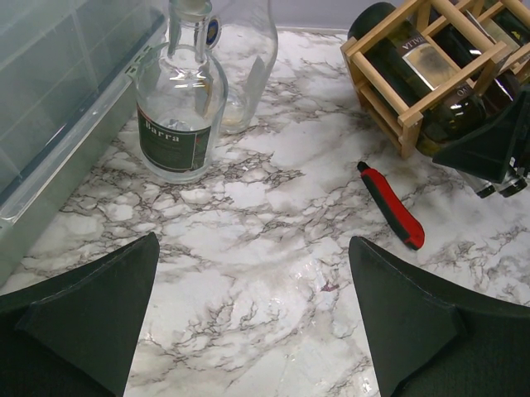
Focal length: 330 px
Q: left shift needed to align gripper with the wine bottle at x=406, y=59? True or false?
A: False.
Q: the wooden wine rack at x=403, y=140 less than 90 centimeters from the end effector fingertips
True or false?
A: True.
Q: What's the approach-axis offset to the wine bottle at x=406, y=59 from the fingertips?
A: I'd say 11.9 inches.
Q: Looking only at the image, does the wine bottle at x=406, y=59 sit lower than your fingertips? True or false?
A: False.
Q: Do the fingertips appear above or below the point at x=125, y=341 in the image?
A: The fingertips appear above the point at x=125, y=341 in the image.
